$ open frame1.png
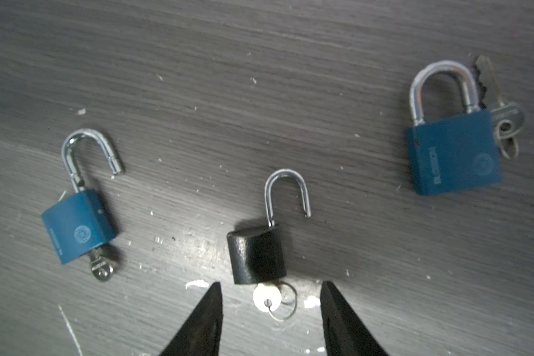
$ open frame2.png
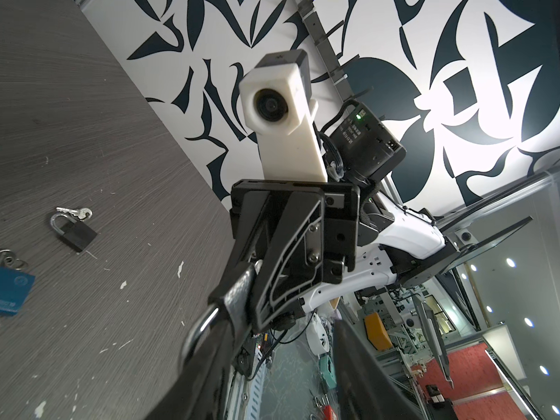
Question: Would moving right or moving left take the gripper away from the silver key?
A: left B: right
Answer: B

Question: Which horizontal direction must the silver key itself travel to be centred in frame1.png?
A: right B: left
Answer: B

